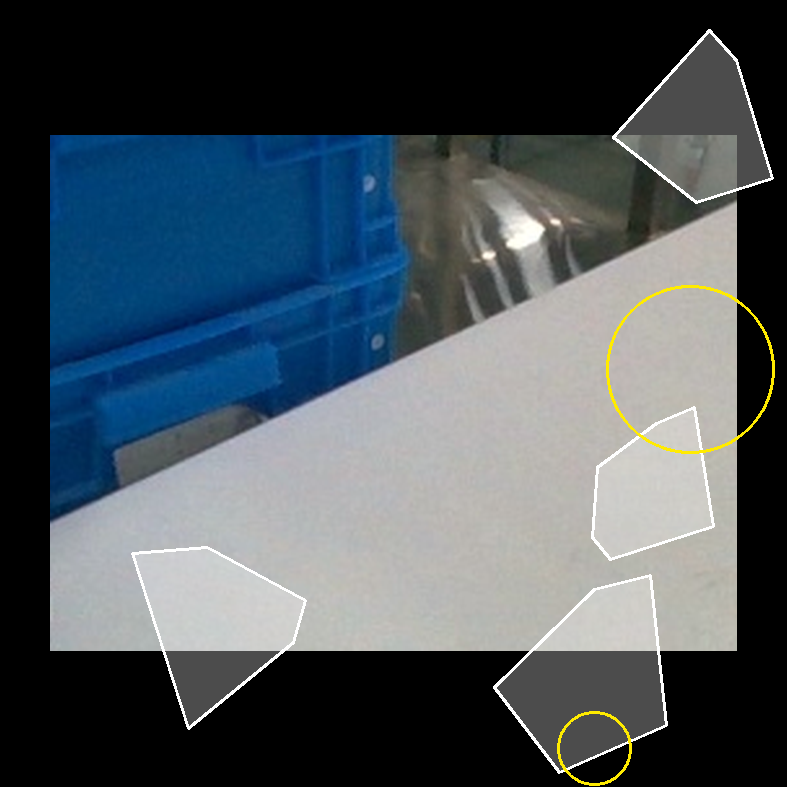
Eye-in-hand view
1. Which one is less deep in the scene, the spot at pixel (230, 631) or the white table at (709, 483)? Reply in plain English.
The spot at pixel (230, 631) sits closer.
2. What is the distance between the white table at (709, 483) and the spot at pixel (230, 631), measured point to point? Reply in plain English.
The distance is about 25 cm.
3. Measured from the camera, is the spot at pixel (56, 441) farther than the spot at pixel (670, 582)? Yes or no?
yes
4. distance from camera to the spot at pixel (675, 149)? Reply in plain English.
Close to 135 cm.
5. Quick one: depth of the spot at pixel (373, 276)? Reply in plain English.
Somewhere near 62 cm.
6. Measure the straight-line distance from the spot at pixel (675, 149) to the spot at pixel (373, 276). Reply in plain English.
Roughly 86 cm.
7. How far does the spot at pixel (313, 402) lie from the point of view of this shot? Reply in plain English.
Estimated at 59 cm.
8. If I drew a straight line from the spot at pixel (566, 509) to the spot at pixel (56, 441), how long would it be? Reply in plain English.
I get 26 cm.
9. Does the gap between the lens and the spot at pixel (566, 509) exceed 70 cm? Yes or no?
no
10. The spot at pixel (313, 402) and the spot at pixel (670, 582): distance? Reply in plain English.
roughly 22 cm
